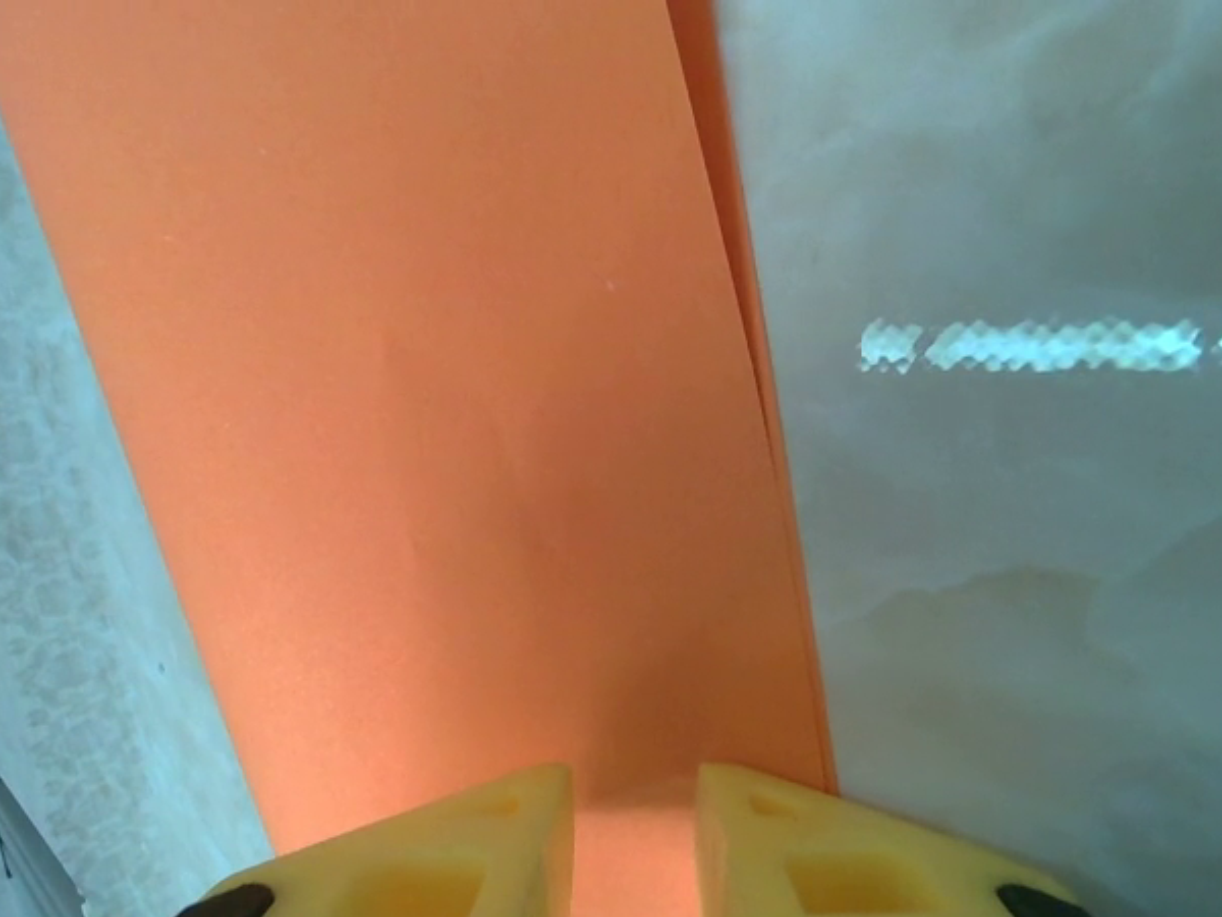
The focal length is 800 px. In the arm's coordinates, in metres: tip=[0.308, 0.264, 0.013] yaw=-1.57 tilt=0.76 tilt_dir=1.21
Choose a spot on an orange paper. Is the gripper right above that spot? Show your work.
Orange paper: at (392, 255)
Going straight down, the gripper lands at: (658, 788)
Error right in the picture ≈ -0.042 m
Error up in the picture ≈ 0.063 m
Picture right, in the arm's axes = (cos(yaw), sin(yaw)) = (cos(-1.57), sin(-1.57)) = (0.001, -1.000)
Picture up, in the arm's axes = (-sin(yaw), cos(yaw)) = (1.000, 0.001)
Move = error right × picture right + error up × picture up = -0.042 × (0.001, -1.000) + 0.063 × (1.000, 0.001) = (0.063, 0.042) m
New position = tip + move = (0.308, 0.264) + (0.063, 0.042) = (0.371, 0.306) m
Length of the move = √(0.063² + 0.042²) = 0.076 m
Lined up (within 0.02 m)? 0.076 ≥ 0.02, so no
